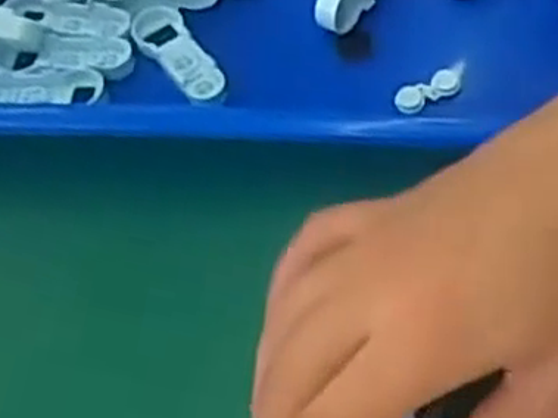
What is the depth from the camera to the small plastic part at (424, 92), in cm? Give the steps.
Edges: (394, 106), (463, 76)
True span parallel to the image plane ≈ 2.7 cm
Span in the image = sqrt((463 - 394)^2 + (106 - 76)^2) = 75 px
Focal length ≈ 990 px
Depth = focal length * true span / span in the image = 990 * 2.7 / 75 = 35.6 cm
